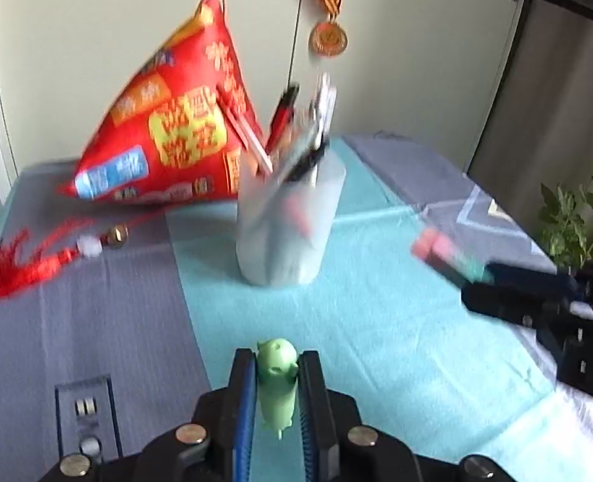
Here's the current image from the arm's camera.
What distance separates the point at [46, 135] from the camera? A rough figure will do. 545 mm.
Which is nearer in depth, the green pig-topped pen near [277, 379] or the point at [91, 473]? The point at [91, 473].
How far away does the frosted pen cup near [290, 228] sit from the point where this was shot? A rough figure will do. 252 mm.
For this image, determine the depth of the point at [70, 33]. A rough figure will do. 453 mm.
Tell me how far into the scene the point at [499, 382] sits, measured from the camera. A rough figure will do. 246 mm.
